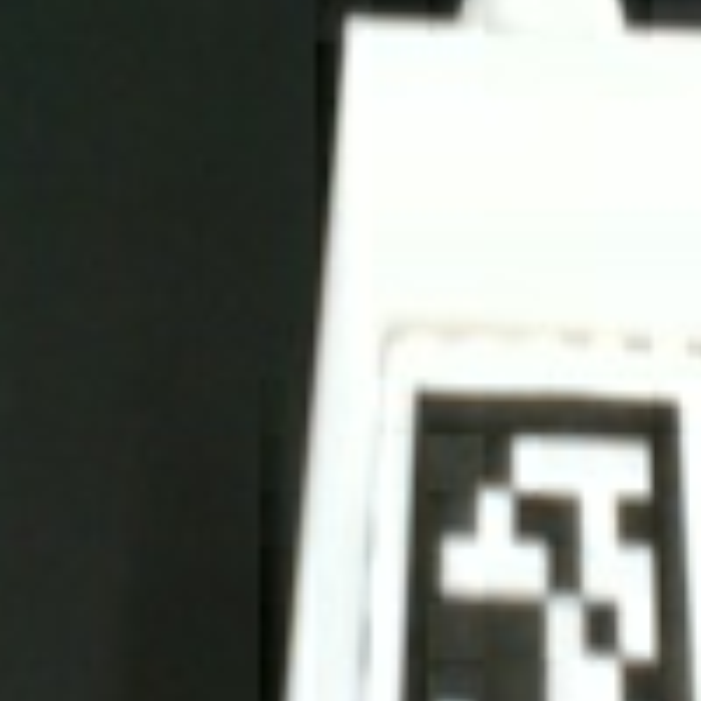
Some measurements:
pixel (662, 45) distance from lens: 9.3 cm
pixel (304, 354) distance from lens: 12.8 cm
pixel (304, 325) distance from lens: 12.9 cm
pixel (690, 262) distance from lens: 8.5 cm
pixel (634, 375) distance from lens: 8.1 cm
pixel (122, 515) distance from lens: 12.3 cm
